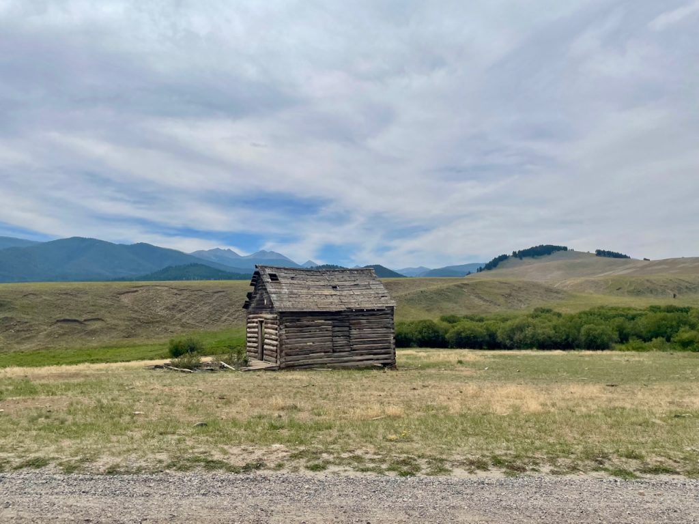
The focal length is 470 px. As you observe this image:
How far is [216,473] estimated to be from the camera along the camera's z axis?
312 inches

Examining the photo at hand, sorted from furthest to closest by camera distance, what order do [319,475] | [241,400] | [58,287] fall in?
1. [58,287]
2. [241,400]
3. [319,475]

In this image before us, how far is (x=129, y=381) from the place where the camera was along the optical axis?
67.7 ft

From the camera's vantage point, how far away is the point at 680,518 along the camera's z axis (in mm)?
6348

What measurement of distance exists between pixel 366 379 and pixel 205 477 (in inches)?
625

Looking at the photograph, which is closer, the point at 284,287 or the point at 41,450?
the point at 41,450

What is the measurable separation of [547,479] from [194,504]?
18.5 feet

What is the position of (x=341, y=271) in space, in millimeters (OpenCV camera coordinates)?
(-567, 715, 33812)

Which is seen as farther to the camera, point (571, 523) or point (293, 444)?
point (293, 444)

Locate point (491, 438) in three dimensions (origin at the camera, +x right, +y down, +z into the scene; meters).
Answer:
(3.18, 3.96, 10.51)

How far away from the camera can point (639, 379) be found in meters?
22.8

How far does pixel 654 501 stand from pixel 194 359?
86.1 ft

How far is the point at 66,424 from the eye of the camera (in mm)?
11562

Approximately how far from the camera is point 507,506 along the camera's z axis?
669 cm

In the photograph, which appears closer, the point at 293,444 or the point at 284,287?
the point at 293,444

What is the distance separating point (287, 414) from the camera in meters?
13.2

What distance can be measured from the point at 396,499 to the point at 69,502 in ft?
15.4

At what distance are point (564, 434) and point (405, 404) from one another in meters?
5.19

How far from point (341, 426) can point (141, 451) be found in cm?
461

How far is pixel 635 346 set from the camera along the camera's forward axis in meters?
44.3

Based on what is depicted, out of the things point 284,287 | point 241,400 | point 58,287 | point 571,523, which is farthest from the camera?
point 58,287

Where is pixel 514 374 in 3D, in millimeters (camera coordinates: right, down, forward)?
(8972, 6148, 25469)

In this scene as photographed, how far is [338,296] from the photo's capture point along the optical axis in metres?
30.7
